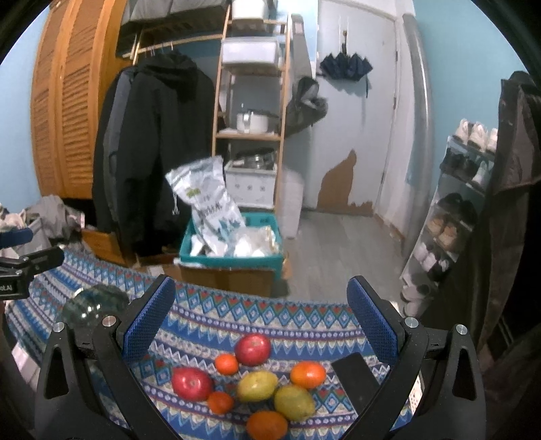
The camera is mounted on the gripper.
The actual distance between the bench at 304,315 and the surface at 314,268 is close to 74.0 cm.
The actual distance between the crate at 233,261 and the surface at 250,294 is close to 18.9 cm.
The actual distance between the surface at 372,209 and the surface at 295,302 is close to 166.5 cm.
The actual distance between the surface at 337,375 and the surface at 359,169 is close to 165.8 cm.
Between the bench at 304,315 and the crate at 233,261, the nearer to the camera turns out to be the bench.
